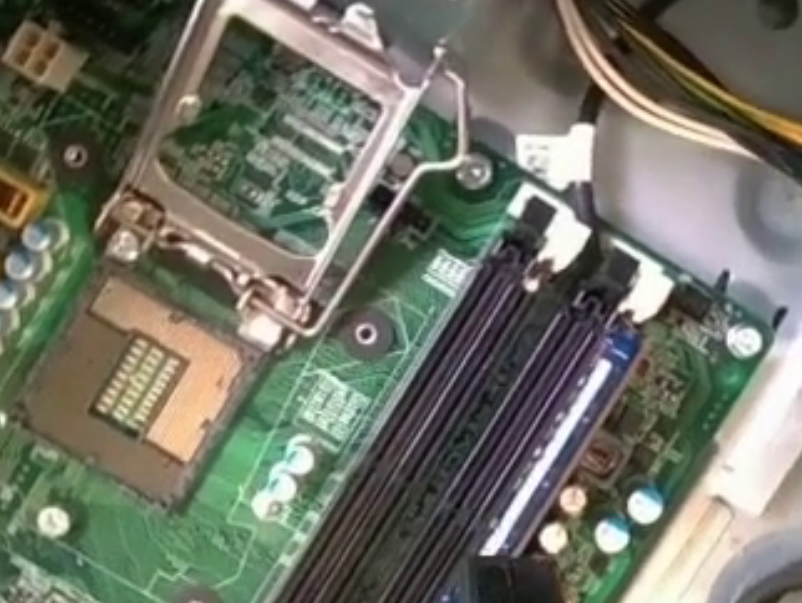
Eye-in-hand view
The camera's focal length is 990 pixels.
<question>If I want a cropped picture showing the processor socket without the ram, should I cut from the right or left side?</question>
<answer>Right.</answer>
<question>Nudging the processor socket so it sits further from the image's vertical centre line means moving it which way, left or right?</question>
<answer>Left.</answer>
